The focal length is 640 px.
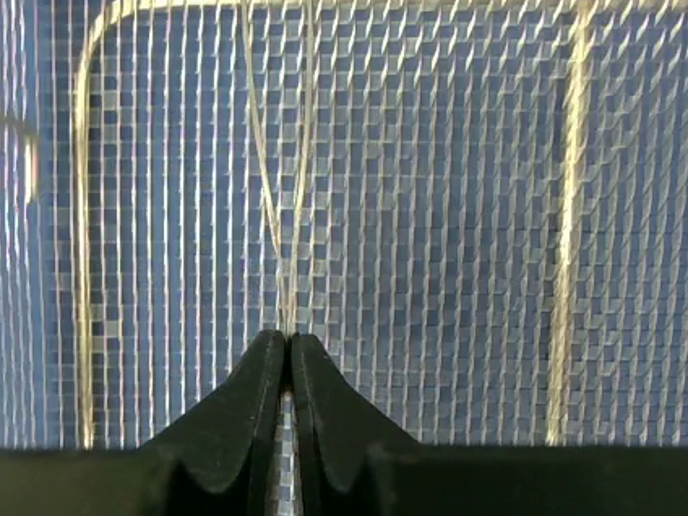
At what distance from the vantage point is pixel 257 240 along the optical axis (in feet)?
0.634

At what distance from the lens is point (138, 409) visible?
0.196m

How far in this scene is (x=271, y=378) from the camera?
0.365 feet

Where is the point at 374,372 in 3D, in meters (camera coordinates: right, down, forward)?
(0.009, 0.035, 0.196)

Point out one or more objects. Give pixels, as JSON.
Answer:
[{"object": "mesh", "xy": [455, 193]}]

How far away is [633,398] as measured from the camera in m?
0.200

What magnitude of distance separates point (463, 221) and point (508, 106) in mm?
36

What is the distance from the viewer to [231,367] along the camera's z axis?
7.76 inches

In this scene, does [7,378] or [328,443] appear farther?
[7,378]

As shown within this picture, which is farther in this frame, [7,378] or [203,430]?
[7,378]

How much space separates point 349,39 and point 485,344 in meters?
0.099

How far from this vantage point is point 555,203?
0.637ft

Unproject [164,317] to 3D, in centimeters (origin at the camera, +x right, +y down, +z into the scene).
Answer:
(-5.5, 1.8, 19.3)

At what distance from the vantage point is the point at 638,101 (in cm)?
19.1

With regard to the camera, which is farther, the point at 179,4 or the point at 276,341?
the point at 179,4

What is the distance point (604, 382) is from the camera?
0.651 feet

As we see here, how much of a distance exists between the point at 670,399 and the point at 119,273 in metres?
0.172

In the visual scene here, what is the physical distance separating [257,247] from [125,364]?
2.17 inches
